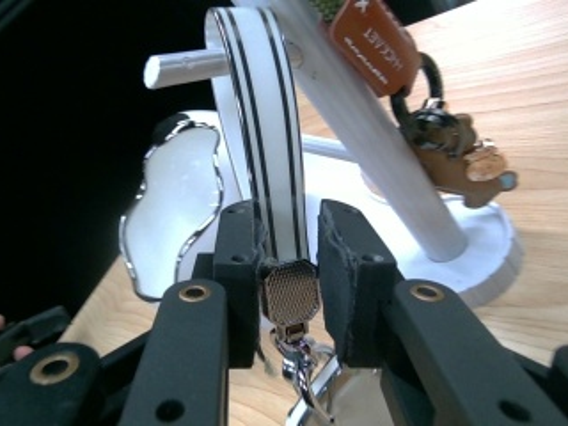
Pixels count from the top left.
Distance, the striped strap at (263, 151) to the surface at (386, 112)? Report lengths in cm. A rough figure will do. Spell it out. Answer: Seven centimetres.
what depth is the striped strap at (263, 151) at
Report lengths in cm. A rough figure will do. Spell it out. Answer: Nine centimetres.
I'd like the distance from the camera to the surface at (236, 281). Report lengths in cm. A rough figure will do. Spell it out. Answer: Eight centimetres.
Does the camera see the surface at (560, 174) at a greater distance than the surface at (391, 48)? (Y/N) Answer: Y.
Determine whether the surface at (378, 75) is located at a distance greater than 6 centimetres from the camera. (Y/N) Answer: Y.
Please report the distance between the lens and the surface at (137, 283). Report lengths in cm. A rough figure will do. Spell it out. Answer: Twenty-five centimetres.
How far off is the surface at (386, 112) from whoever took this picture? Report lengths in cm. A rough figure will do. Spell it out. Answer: Fourteen centimetres.
